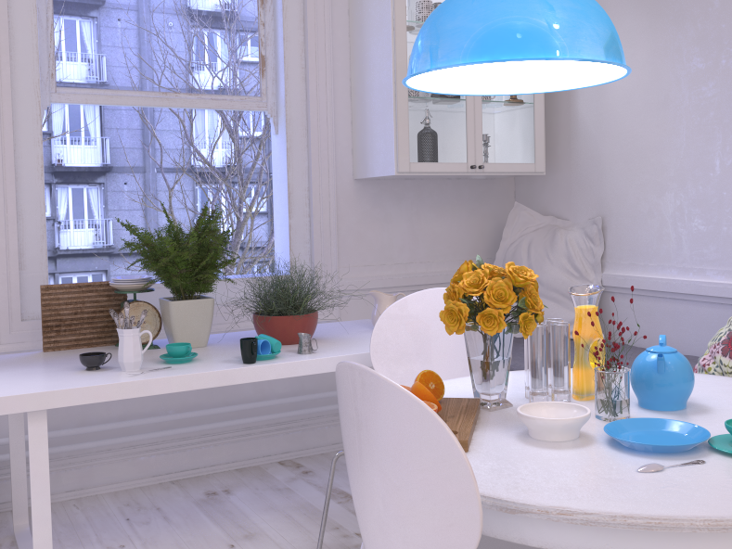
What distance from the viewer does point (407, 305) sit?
2.58 meters

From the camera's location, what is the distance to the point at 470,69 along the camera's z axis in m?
2.30

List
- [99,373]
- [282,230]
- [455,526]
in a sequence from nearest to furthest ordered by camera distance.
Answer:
1. [455,526]
2. [99,373]
3. [282,230]

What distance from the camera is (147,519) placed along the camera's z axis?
300 centimetres

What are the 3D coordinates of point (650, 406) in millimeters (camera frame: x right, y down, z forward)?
(637, 295, 1841)

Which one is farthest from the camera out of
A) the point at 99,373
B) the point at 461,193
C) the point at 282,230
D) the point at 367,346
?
the point at 461,193

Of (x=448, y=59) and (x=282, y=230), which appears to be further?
(x=282, y=230)

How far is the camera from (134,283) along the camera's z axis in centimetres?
290

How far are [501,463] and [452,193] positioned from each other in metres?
2.69

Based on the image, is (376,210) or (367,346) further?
(376,210)

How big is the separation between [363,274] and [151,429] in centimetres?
116

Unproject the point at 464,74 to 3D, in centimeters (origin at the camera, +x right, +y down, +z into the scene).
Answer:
(28, -56, 229)

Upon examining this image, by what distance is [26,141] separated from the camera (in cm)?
318

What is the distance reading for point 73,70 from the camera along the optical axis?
11.0 feet

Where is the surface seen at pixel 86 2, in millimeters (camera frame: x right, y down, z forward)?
(-1145, -1116, 3356)

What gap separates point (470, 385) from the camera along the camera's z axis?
7.05ft

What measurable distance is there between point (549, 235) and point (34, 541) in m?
2.56

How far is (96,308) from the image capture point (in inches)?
118

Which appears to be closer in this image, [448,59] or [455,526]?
[455,526]

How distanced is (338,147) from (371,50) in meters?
0.47

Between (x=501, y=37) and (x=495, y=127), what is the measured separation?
1923 mm

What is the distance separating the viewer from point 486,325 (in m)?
1.80

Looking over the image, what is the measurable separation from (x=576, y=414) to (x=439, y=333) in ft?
2.99
